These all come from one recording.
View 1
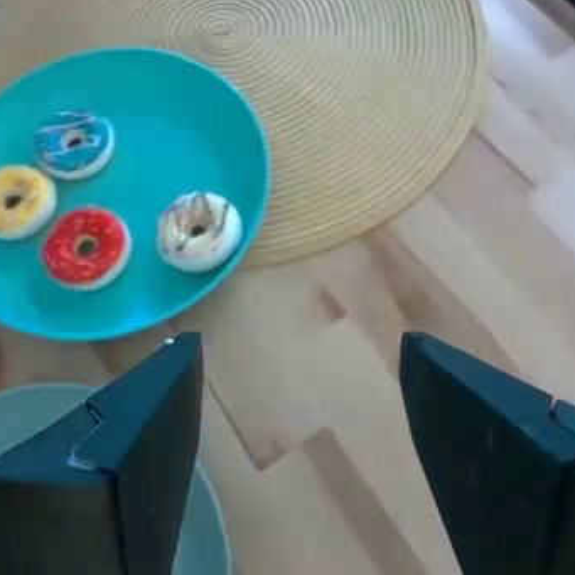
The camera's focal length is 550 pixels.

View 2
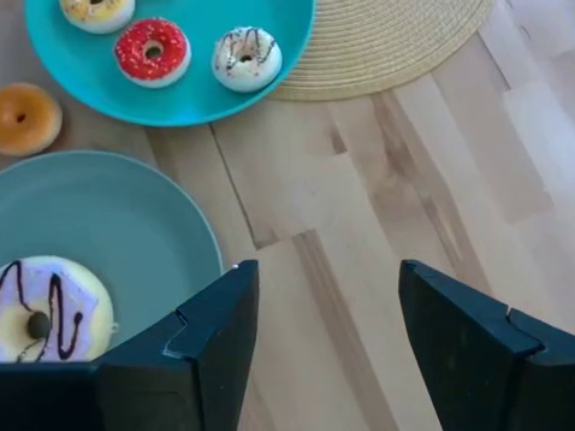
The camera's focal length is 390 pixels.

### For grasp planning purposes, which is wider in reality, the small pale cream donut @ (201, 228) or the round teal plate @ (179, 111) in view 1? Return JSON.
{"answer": "round teal plate"}

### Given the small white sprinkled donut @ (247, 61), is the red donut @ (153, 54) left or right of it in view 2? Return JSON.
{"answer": "left"}

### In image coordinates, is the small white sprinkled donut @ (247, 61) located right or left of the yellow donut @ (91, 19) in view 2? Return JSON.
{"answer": "right"}

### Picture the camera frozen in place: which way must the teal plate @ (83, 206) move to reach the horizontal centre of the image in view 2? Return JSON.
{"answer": "right"}

